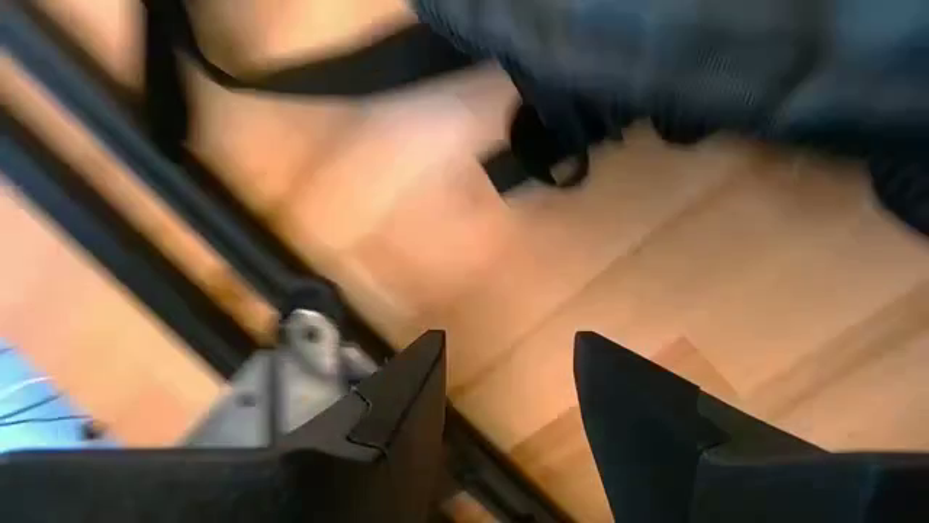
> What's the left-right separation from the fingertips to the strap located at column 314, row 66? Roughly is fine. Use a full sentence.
The off-center distance of the strap located at column 314, row 66 from the gripper centerline is 8cm to the left.
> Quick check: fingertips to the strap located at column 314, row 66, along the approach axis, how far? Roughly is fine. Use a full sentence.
Ignoring sideways offset, the strap located at column 314, row 66 is ahead of the fingertips along the approach axis by 12cm.
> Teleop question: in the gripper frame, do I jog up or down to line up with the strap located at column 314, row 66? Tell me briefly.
It's up.
